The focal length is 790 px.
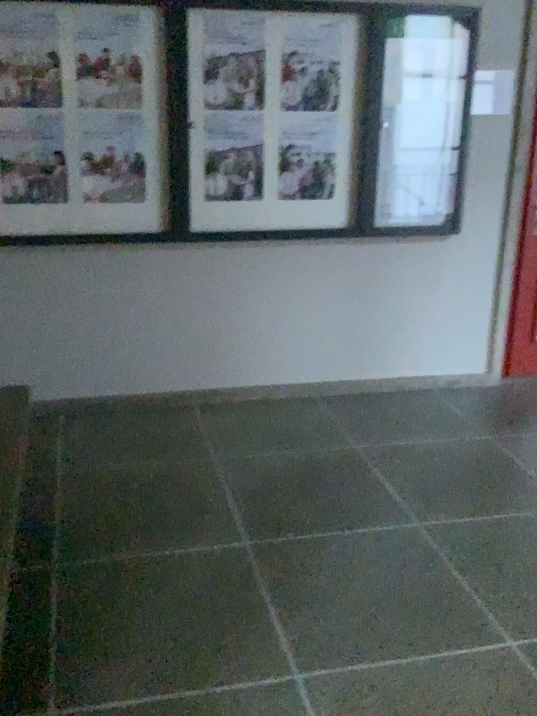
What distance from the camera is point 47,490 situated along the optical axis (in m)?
3.23

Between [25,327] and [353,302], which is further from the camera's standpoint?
[353,302]

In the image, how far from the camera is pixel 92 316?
3.94m

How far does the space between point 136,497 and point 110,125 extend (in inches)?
67.8

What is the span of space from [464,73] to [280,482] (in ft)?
7.48

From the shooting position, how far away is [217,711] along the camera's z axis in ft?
7.08

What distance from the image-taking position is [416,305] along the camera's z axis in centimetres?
435

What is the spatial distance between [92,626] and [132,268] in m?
1.93

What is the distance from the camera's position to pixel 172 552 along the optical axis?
2.86m

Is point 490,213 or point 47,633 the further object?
point 490,213

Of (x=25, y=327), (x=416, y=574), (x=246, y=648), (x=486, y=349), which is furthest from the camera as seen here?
(x=486, y=349)

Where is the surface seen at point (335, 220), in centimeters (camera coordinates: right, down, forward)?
(35, -71, 406)

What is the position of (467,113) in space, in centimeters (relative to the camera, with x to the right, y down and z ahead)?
(104, -127, 406)

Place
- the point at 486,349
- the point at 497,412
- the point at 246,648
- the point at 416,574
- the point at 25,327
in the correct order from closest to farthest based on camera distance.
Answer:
the point at 246,648, the point at 416,574, the point at 25,327, the point at 497,412, the point at 486,349

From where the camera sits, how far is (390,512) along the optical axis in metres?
3.17

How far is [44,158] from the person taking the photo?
3635mm

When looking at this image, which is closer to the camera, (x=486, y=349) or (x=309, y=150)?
(x=309, y=150)

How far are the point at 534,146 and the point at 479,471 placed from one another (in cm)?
185

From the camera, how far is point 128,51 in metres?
3.56

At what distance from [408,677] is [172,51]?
2.81 meters

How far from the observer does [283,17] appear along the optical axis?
3.68m

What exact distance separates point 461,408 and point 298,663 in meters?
2.18

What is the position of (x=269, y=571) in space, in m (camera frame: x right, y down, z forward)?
(0.00, 0.74, 2.77)
